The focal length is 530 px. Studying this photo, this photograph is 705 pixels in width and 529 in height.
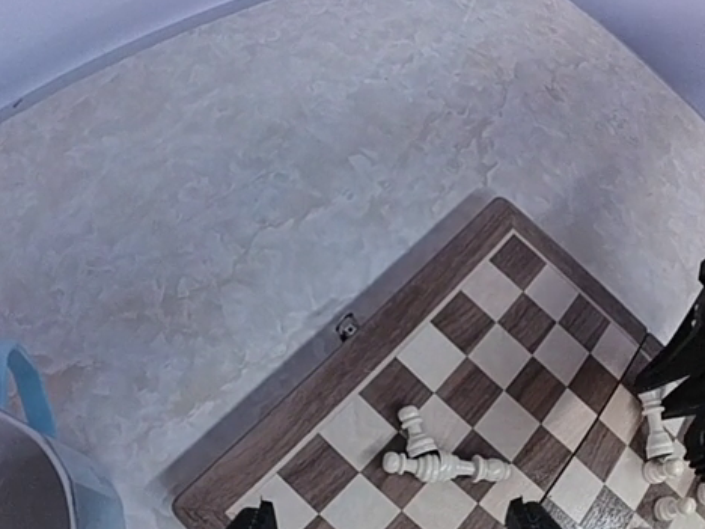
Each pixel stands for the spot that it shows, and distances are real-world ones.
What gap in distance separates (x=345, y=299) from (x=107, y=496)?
0.18 metres

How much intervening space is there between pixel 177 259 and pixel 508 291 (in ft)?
0.69

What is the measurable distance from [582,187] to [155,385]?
35.5 cm

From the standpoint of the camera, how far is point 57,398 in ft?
0.90

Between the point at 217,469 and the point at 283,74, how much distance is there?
306mm

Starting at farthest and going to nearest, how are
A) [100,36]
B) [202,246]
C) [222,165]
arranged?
[100,36]
[222,165]
[202,246]

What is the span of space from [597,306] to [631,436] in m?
0.09

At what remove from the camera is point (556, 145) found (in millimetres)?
431

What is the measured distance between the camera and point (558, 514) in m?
0.26

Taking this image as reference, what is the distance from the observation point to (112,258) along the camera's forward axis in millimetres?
319

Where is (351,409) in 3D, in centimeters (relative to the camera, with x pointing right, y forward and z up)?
(-0.1, 27.7, -7.7)

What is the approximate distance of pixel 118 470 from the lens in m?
0.26

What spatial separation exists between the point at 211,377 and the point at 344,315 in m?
0.09

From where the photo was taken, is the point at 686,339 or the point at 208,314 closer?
the point at 686,339

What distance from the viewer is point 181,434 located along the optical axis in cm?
27.9

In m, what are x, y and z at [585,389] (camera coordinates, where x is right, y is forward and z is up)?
(0.143, 0.301, -0.078)

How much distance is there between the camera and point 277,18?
44.8cm

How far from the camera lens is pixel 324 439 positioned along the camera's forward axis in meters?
0.27

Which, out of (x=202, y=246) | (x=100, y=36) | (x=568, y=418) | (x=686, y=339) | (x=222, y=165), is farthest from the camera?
(x=100, y=36)

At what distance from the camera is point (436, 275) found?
323mm

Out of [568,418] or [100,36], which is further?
[100,36]

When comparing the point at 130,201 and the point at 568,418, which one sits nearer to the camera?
the point at 568,418

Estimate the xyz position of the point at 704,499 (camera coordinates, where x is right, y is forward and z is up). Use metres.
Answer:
(0.229, 0.272, -0.156)
